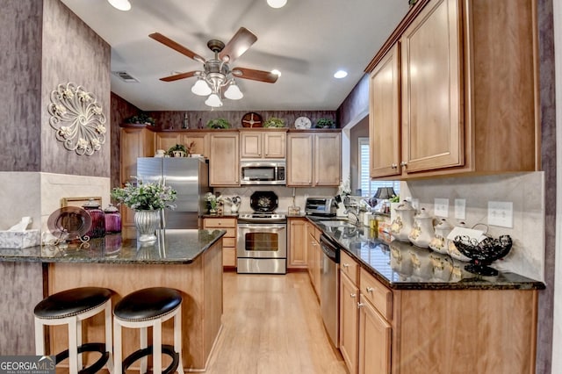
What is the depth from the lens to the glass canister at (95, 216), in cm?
204.9
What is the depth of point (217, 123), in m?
4.250
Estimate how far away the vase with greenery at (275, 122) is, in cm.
418.4
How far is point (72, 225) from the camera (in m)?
1.837
